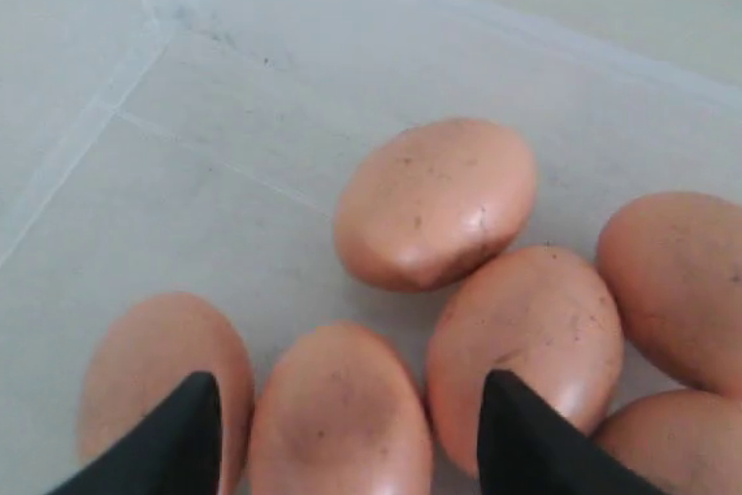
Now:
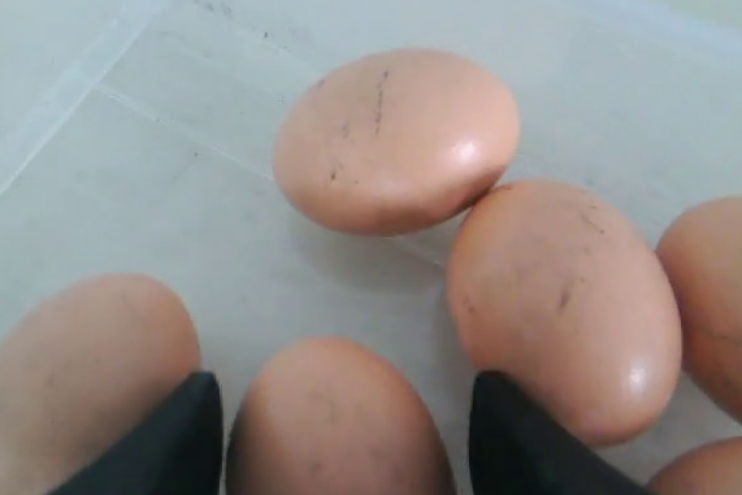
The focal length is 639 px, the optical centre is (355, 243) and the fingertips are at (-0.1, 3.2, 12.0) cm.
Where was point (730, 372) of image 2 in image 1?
[661, 342]
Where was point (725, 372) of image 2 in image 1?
[658, 342]
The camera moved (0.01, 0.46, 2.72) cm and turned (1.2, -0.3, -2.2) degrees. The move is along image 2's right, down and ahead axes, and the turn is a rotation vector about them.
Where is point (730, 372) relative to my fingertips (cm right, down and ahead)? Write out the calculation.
In image 1: (661, 342)
Lens distortion: small
Corrected for the turn = (661, 342) rotated by (-1.2, 0.3, 2.2) degrees = (662, 368)
Shift in x = 662 - 730 = -68 px
Pixels from centre = 662 - 355 = 307 px
Depth = (focal length * move right - pixels from centre * move ahead) / shift = (639 * 0.01 - 307 * 2.72) / (-68) = (6.39 - 835.04) / (-68) = -828.65 / (-68) = 12.2 cm
Right of the camera = (x - centre x) * depth / focal length = (730 - 355) * 12.2 / 639 = 7.2 cm
Down from the camera = (y - centre y) * depth / focal length = (372 - 243) * 12.2 / 639 = 2.5 cm
Offset = (right, down, depth) - fingertips = (7.2, 2.5, 12.2) - (-0.1, 3.2, 12.0) = (7.3, -0.7, 0.2) cm
If I closed now, would that point be between the fingertips? no
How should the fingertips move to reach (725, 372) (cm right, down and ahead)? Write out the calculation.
In image 1: (658, 342)
Lens distortion: small
Corrected for the turn = (658, 342) rotated by (-1.2, 0.3, 2.2) degrees = (659, 368)
Shift in x = 659 - 725 = -66 px
Pixels from centre = 659 - 355 = 304 px
Depth = (focal length * move right - pixels from centre * move ahead) / shift = (639 * 0.01 - 304 * 2.72) / (-66) = (6.39 - 826.88) / (-66) = -820.49 / (-66) = 12.4 cm
Right of the camera = (x - centre x) * depth / focal length = (725 - 355) * 12.4 / 639 = 7.2 cm
Down from the camera = (y - centre y) * depth / focal length = (372 - 243) * 12.4 / 639 = 2.5 cm
Offset = (right, down, depth) - fingertips = (7.2, 2.5, 12.4) - (-0.1, 3.2, 12.0) = (7.3, -0.7, 0.4) cm
If I closed now, would that point be between the fingertips? no
